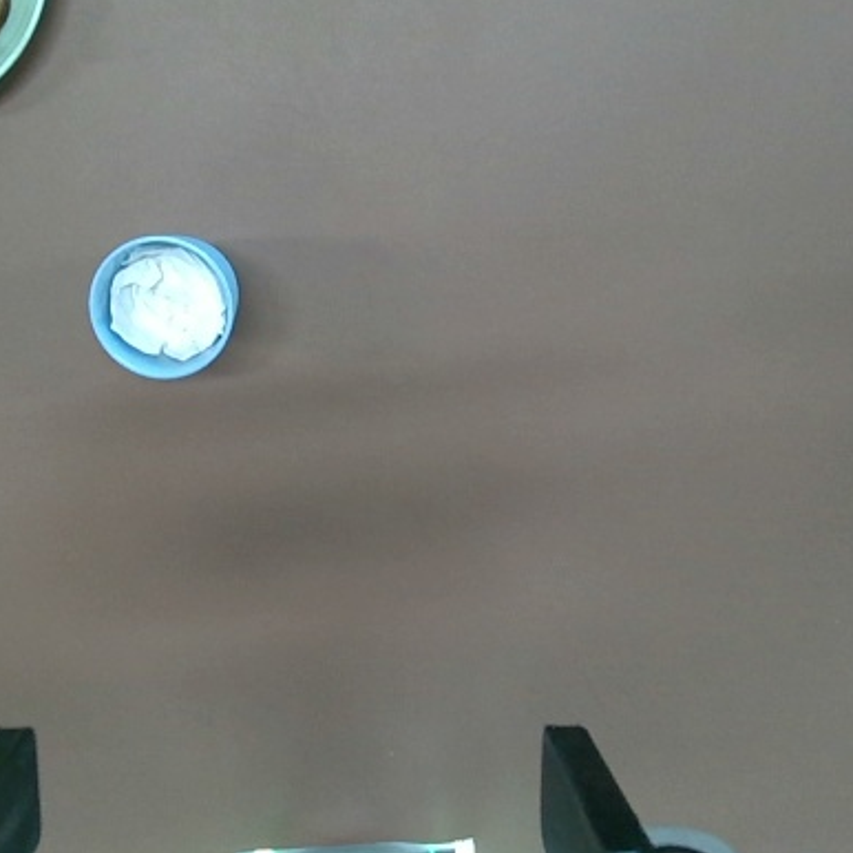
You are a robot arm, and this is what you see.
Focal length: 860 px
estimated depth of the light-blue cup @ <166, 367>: 484 mm.
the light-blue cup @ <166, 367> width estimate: 81 mm.
